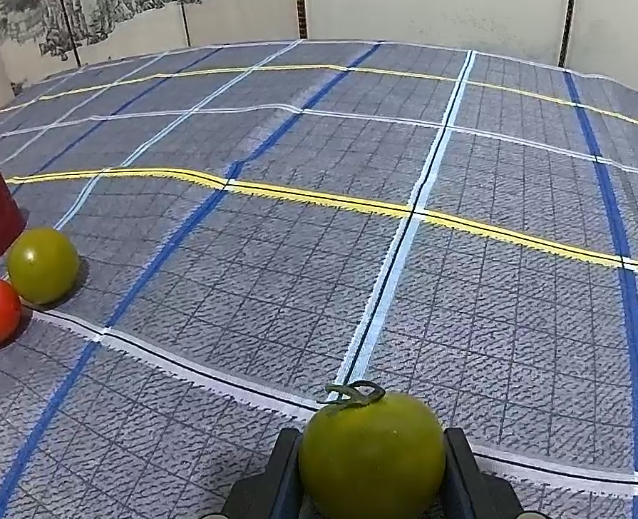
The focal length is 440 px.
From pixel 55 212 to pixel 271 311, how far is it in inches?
7.47

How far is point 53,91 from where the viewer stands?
565 mm

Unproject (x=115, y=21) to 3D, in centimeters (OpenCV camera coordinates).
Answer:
(-64.5, -76.2, 112.6)

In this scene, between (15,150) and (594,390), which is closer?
(594,390)

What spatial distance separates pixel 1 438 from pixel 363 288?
162 millimetres

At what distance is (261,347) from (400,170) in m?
0.130

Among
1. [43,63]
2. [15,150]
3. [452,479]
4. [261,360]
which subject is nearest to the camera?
[452,479]

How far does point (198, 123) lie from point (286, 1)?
64.1 centimetres

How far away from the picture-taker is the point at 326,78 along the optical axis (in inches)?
14.59

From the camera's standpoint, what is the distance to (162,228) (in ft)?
0.713

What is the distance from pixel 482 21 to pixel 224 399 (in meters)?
0.782

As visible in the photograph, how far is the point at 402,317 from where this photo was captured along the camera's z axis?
0.517 ft

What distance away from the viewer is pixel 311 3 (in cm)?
76.1

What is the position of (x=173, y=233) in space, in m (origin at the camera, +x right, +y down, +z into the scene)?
(-0.073, -0.015, 0.213)

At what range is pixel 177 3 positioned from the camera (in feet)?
3.406

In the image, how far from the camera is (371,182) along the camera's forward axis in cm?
22.8

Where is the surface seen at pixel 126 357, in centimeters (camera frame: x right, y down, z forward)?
(-7.6, 3.5, 15.7)

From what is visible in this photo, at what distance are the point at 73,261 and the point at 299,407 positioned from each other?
0.436 feet

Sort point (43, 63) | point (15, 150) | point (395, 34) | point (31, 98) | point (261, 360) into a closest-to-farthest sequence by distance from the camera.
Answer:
point (261, 360) < point (15, 150) < point (31, 98) < point (395, 34) < point (43, 63)

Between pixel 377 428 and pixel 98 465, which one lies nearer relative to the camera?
pixel 377 428

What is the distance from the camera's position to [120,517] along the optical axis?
109 millimetres

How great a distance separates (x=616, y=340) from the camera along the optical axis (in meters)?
0.137
